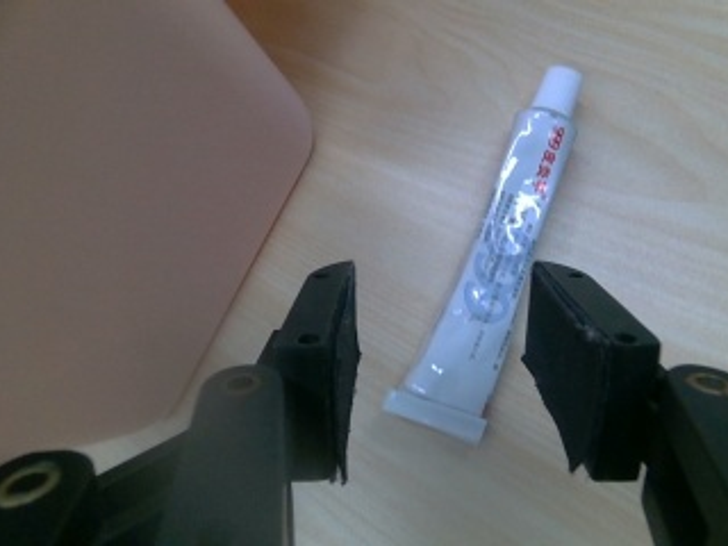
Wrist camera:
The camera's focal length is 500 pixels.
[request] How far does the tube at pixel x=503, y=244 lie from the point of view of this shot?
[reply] roughly 15.9 centimeters
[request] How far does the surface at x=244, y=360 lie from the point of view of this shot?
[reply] roughly 19.9 centimeters
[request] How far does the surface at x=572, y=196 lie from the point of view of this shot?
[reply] roughly 16.9 centimeters
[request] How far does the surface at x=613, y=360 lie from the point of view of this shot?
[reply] roughly 6.9 centimeters
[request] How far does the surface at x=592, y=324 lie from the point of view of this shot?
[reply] roughly 7.5 centimeters
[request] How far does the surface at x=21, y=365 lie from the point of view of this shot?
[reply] roughly 12.8 centimeters
